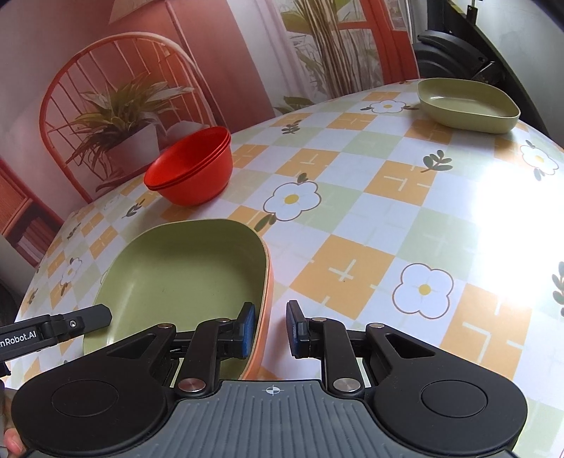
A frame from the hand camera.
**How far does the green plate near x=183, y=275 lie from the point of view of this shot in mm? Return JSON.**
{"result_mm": 199}

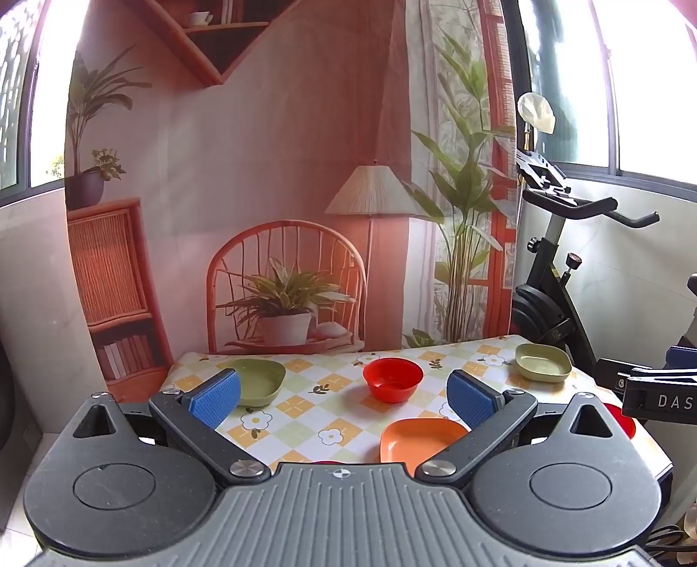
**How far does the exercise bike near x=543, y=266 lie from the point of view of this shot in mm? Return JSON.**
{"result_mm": 965}

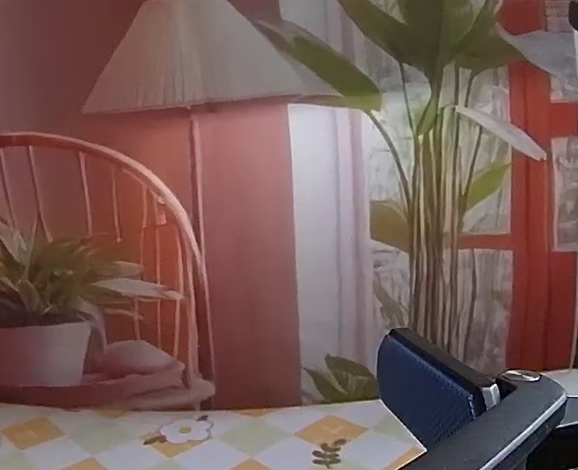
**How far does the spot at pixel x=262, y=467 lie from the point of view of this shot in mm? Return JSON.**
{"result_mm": 626}

